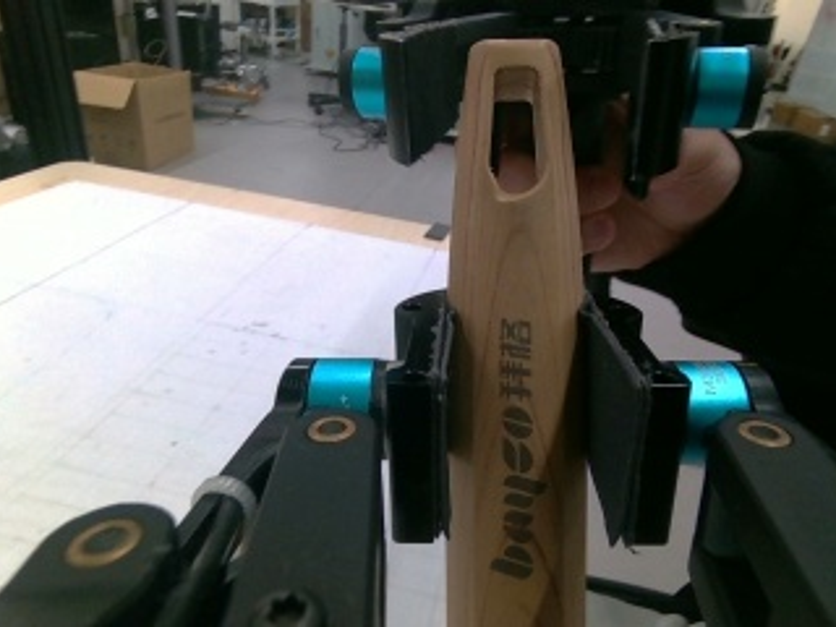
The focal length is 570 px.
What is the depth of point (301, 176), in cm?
258.9
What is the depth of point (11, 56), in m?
1.137
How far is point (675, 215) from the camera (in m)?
0.234
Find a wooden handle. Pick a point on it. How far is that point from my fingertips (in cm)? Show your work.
Where the fingertips would meet: at (505, 350), depth ≈ 11.4 cm
Wooden handle: at (515, 283), depth ≈ 7.9 cm
Ahead = object depth - fingertip depth = 7.9 - 11.4 = -3.5 cm
Right of the fingertips ≈ -0.1 cm
Down from the fingertips ≈ -1.2 cm
Straight-line distance = sqrt(ahead^2 + right^2 + down^2) = sqrt((-3.5)^2 + (-0.1)^2 + (-1.2)^2) = 3.7 cm
